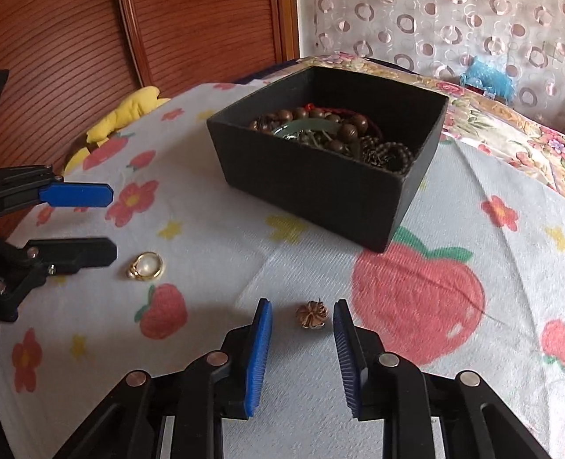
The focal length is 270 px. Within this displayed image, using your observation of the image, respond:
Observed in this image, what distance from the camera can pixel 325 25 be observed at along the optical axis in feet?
5.498

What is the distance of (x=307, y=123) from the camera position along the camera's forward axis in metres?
0.194

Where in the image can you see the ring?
[146, 267]

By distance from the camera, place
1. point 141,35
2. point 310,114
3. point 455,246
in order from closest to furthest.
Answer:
point 455,246
point 310,114
point 141,35

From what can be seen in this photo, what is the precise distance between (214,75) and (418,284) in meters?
1.086

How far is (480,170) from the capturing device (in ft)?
0.615

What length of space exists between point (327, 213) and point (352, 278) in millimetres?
38

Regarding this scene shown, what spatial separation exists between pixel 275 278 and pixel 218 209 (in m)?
0.071

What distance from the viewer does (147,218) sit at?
7.63 inches

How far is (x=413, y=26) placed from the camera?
1.308 metres

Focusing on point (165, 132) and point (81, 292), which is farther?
point (165, 132)

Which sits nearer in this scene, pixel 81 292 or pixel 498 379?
pixel 498 379

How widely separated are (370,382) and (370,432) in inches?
1.89

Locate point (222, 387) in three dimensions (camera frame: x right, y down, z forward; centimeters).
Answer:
(-1.8, 4.4, 6.6)

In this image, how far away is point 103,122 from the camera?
0.494 metres

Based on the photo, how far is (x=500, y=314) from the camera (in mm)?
110

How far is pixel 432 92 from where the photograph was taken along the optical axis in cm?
16.5

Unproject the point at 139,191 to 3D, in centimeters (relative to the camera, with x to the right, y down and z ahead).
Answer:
(-12.9, -3.5, 21.9)

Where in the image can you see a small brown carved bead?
[312,315]
